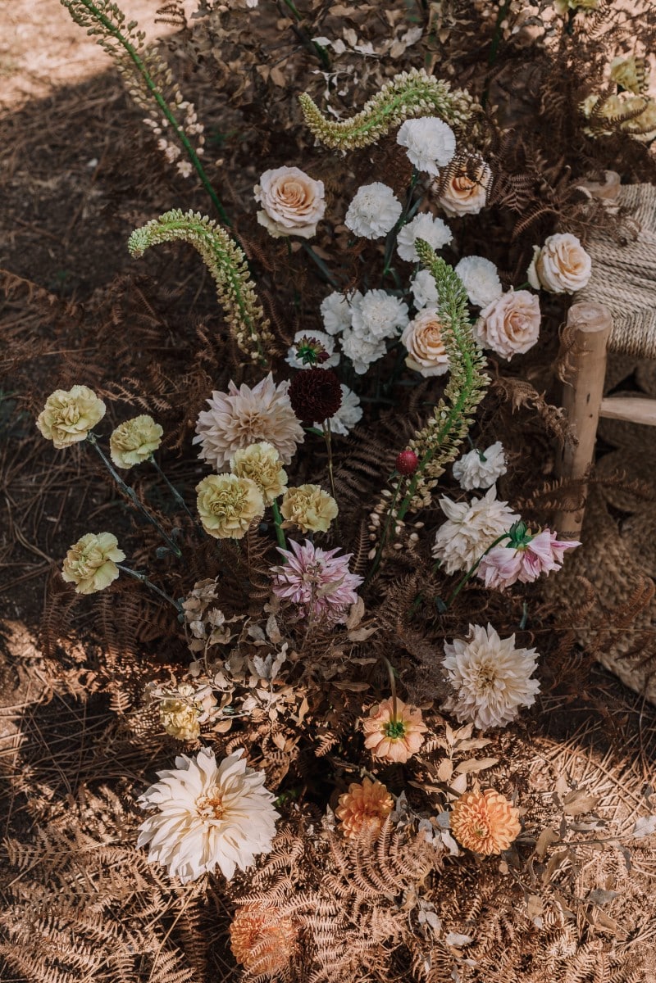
Q1. Width of the yellow carnation at (70, 416) greater than 0.1 meters?
A1. no

Q2. How far is the yellow carnation at (70, 416) from where the picture was taken, in m?
A2. Roughly 1.02 meters.

